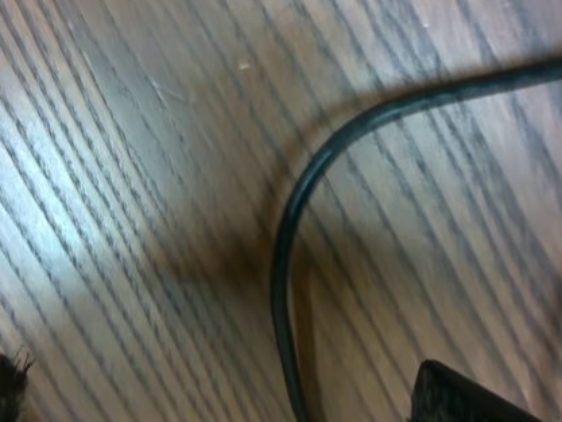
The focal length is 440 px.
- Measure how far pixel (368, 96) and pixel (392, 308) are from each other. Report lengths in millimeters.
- 60 mm
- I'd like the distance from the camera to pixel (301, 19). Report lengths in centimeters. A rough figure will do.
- 11 cm
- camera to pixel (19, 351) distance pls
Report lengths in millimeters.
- 135 mm
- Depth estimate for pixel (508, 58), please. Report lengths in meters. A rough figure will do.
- 0.11 m
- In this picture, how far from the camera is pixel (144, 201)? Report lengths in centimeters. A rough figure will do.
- 12 cm
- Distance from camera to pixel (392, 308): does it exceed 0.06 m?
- yes
